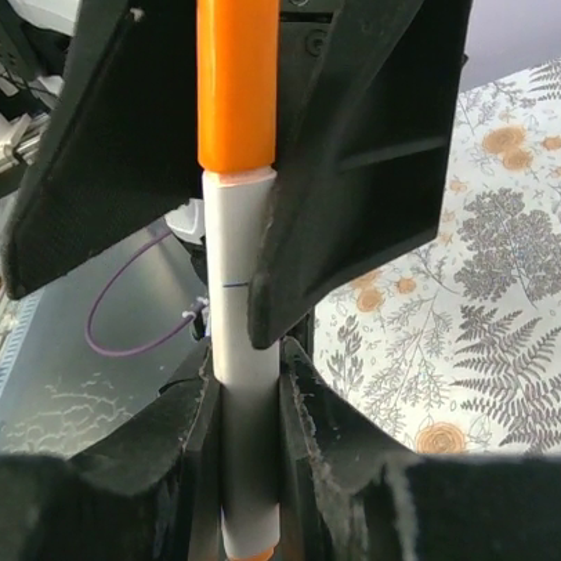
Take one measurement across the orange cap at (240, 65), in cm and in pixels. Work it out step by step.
Real size ≈ 1.3 cm
Edge pixels: (196, 65), (278, 65)
Apparent size = 278 - 196 = 82 px
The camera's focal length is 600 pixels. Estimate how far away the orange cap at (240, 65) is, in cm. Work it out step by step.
Distance from the camera = focal length · real size / apparent size = 600 · 1.3 / 82 = 9.5 cm
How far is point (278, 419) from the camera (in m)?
0.115
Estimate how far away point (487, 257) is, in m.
0.570
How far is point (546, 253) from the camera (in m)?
0.540
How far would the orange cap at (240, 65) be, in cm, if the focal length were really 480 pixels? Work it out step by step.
Distance from the camera = focal length · real size / apparent size = 480 · 1.3 / 82 = 7.6 cm
